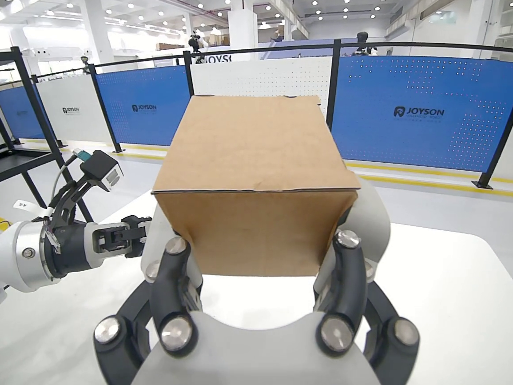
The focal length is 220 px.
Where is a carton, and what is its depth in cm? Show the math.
Pixel: (255, 183)
Opposite edges: (153, 186), (360, 186)
Size in the image = 360 - 153 = 207 px
Real size ~ 7.9 cm
Depth = focal length * real size / size in the image = 220 * 7.9 / 207 = 8.4 cm
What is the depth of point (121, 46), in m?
4.697
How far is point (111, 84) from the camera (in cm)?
205.8
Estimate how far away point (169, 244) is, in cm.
8.8
